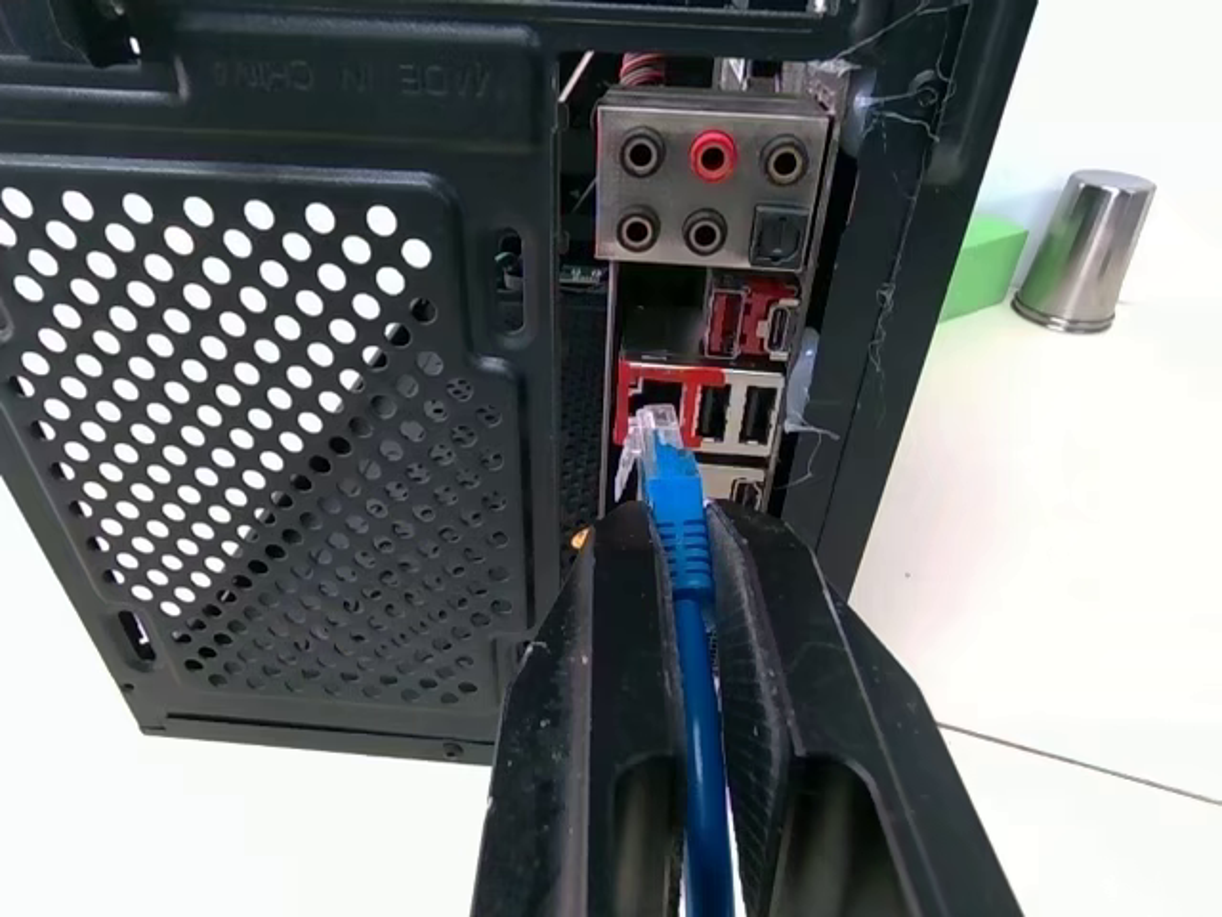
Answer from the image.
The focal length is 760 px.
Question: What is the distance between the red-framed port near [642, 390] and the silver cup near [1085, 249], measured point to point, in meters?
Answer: 0.417 m

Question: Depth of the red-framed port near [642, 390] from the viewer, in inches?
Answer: 5.6 in

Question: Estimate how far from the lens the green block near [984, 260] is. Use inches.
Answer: 17.9 in

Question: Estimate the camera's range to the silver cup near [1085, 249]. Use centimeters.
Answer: 43.6 cm

